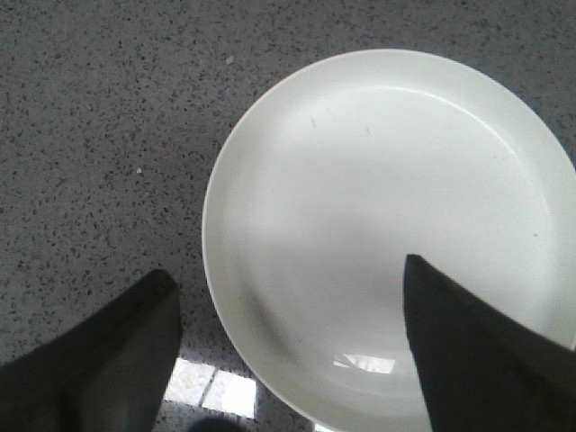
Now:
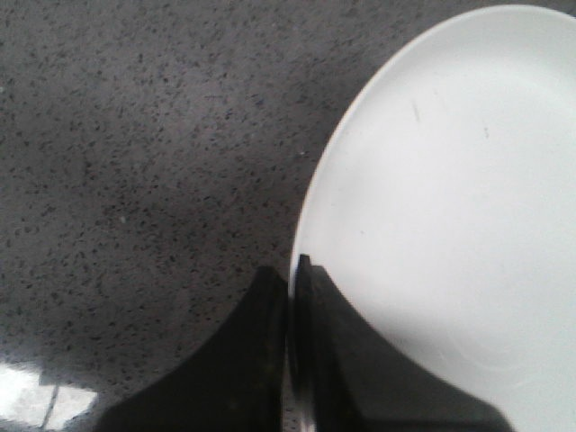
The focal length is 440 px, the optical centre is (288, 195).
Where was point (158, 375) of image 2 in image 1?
hidden
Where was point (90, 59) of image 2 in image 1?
[83, 53]
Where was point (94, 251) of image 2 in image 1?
[99, 210]
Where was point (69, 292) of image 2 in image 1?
[82, 245]
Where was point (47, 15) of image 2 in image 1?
[47, 25]
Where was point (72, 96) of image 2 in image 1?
[71, 86]
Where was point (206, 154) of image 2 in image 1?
[186, 115]
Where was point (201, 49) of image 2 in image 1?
[174, 23]
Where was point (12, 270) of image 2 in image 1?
[38, 232]
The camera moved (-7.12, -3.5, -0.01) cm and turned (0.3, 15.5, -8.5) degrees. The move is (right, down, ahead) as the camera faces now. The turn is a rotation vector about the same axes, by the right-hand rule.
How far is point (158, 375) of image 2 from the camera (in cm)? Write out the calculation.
Match in image 1: hidden, so can't triangulate
Depth by eye: about 19.5 cm
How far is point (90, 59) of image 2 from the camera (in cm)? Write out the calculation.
Match in image 1: (83, 53)
Lens distortion: small
With the camera's turn undone = (83, 53) rotated by (-0.3, -15.5, 8.5) degrees = (-56, -14)
Disparity in x = -56 - 90 = -146 px
Pixels from centre = -56 - 288 = -344 px
Depth = (focal length * move right - pixels from centre * move ahead) / disparity = (440 * (-7.12) - (-344) * (-0.01)) / (-146) = (-3132.8 - 3.44) / (-146) = -3136.24 / (-146) = 21.5 cm
